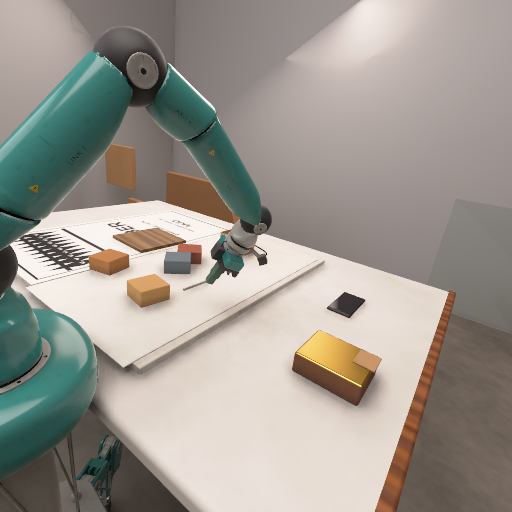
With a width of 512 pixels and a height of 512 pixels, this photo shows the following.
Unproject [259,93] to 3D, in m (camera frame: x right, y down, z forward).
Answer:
(0.037, -1.697, 3.290)

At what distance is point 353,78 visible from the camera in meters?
2.730

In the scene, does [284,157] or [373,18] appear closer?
[373,18]

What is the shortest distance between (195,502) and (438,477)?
1327 mm

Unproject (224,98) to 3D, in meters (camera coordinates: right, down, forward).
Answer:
(-0.356, -1.780, 3.561)

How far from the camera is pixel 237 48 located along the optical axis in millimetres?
3319

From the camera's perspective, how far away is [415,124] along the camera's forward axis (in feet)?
8.335

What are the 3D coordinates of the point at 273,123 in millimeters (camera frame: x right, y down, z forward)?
(182, -1378, 3276)

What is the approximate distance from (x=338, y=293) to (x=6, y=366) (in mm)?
954

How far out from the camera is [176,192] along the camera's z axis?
2797 mm

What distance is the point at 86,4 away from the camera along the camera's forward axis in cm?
295.3

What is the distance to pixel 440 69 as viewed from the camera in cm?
236.5

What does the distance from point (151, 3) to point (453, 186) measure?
3.607 metres

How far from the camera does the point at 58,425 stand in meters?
0.508

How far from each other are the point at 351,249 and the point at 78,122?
2924 mm

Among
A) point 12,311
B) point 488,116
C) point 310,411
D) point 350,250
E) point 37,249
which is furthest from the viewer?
point 350,250

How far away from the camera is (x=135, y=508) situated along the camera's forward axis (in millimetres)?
1089

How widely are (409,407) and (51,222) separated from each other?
5.403 feet

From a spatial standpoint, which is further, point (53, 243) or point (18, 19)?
point (18, 19)

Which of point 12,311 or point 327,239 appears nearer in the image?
point 12,311

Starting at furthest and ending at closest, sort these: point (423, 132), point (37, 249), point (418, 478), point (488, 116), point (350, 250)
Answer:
point (350, 250)
point (423, 132)
point (488, 116)
point (418, 478)
point (37, 249)

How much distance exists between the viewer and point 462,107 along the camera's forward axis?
7.681 feet

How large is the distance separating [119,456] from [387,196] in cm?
266.0
